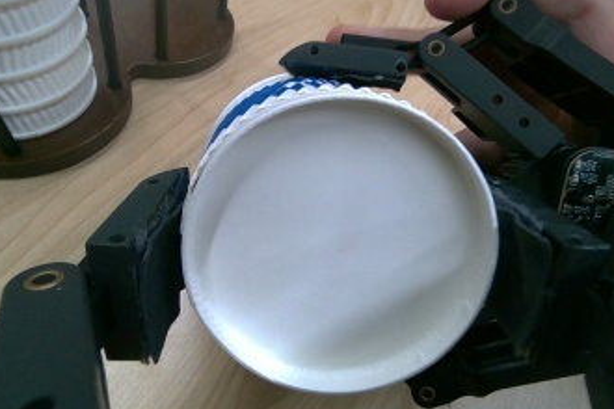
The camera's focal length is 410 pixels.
The width across the paper cup located at x=339, y=222 works out to 61 mm.
The paper cup located at x=339, y=222 lies at roughly 79 mm from the camera.
